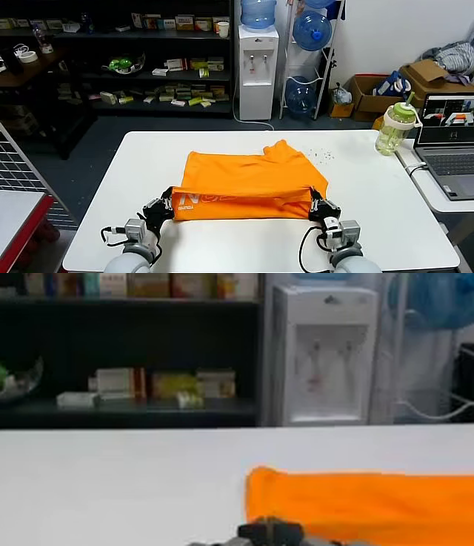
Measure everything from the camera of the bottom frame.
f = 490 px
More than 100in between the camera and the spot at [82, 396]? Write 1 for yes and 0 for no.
0
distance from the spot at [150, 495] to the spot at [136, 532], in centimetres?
about 5.9cm
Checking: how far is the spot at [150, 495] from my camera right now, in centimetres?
about 44.6cm
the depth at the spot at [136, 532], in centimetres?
about 39.0cm
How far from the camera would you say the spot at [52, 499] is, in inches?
about 17.3in
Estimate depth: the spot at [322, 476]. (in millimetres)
about 469mm
